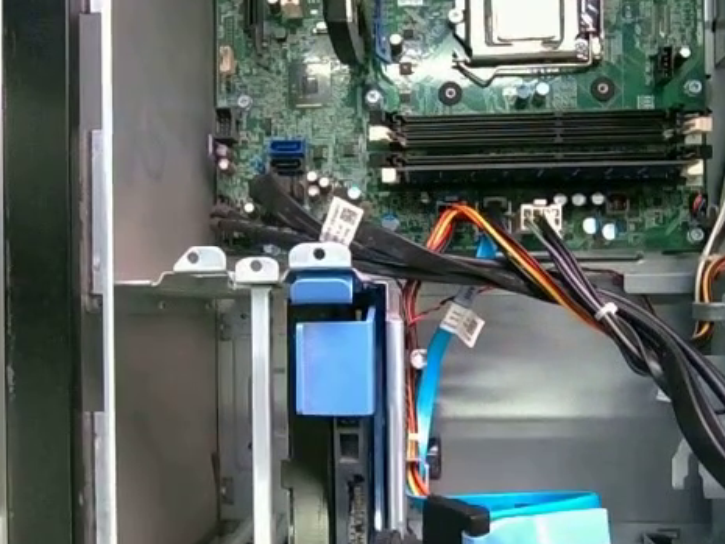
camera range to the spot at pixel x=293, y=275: 176 millimetres.
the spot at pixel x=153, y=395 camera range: 246 millimetres.
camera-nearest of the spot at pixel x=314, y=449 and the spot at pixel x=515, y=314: The spot at pixel x=314, y=449.
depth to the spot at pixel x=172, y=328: 268 millimetres.
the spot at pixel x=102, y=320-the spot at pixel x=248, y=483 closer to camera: The spot at pixel x=102, y=320.
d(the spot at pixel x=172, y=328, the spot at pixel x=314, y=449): 119 millimetres.
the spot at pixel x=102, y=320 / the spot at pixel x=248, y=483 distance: 185 millimetres.
